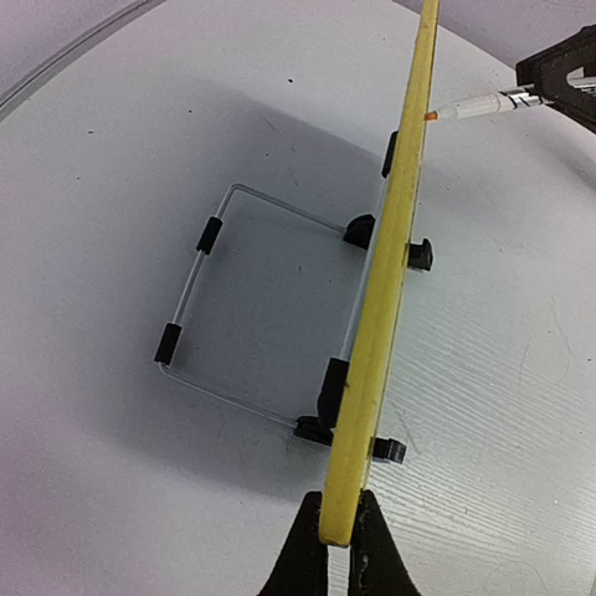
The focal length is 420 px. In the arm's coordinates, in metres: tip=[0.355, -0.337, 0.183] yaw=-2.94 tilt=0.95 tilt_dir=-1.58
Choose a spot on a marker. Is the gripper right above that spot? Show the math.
Marker: at (518, 98)
Spot straight below the gripper: (268, 493)
Offset right in the picture ≈ 0.073 m
Offset up in the picture ≈ 0.153 m
Picture right, in the arm's axes = (cos(yaw), sin(yaw)) = (cos(-2.94), sin(-2.94)) = (-0.980, -0.200)
Picture up, in the arm's axes = (-sin(yaw), cos(yaw)) = (0.200, -0.980)
Move = offset right * picture right + offset up * picture up = 0.073 * (-0.980, -0.200) + 0.153 * (0.200, -0.980) = (-0.041, -0.165) m
Target = tip + move = (0.355, -0.337) + (-0.041, -0.165) = (0.314, -0.502) m
Length of the move = sqrt((-0.041)^2 + (-0.165)^2) = 0.170 m
Lined up (within 0.02 m)? 0.170 >= 0.02, so no
